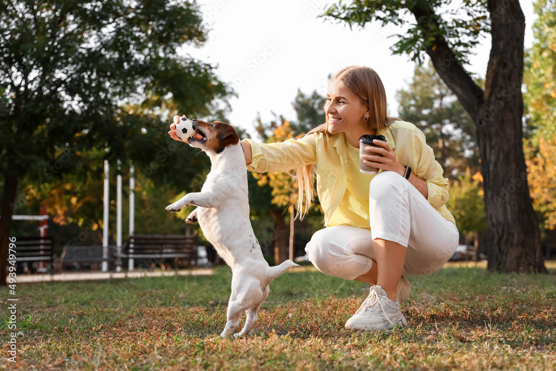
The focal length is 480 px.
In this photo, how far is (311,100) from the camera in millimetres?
34156

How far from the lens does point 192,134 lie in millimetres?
2949

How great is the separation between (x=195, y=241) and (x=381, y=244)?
1133 cm

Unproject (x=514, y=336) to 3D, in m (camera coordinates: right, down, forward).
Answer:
(1.32, 0.84, 2.70)

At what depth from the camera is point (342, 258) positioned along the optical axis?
126 inches

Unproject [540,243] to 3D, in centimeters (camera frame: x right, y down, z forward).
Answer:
(432, 95, 793)

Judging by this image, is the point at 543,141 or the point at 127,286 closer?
the point at 127,286

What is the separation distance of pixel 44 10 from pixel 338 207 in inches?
329

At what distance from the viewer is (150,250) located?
41.6 feet

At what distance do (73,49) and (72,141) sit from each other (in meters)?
1.66

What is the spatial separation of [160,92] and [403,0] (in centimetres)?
534

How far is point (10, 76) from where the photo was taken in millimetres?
8625

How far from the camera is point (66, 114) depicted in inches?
346

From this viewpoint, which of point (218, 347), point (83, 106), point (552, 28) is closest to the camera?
point (218, 347)

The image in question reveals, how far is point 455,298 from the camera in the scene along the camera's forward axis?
13.9 ft

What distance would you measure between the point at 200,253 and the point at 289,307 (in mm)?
27020

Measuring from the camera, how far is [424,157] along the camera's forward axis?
3354 millimetres

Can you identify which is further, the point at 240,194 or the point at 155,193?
the point at 155,193

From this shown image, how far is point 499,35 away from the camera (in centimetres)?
799

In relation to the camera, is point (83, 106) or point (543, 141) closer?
point (83, 106)

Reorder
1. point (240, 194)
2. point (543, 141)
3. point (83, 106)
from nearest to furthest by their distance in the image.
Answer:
point (240, 194), point (83, 106), point (543, 141)

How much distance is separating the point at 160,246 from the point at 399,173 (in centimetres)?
1057

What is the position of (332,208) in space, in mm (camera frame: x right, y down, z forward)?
(395, 164, 3471)
